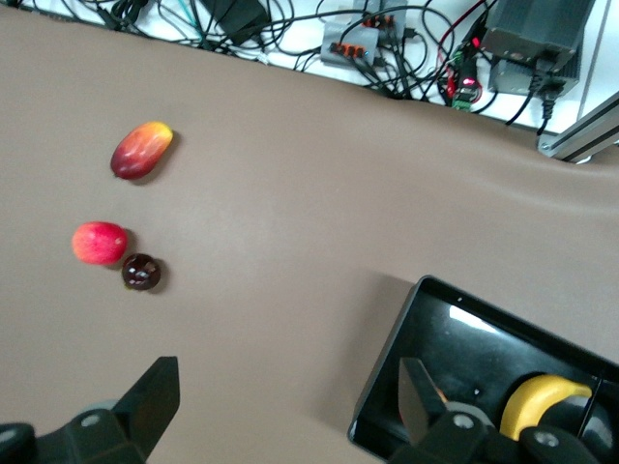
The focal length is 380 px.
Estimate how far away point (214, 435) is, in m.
0.59
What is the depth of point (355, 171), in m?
0.63
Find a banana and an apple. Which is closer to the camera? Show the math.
Banana: pixel (538, 393), depth ≈ 51.9 cm
Apple: pixel (100, 242), depth ≈ 58.9 cm
Compare the depths: 51.9 < 58.9
Answer: banana
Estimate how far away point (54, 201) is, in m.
0.68
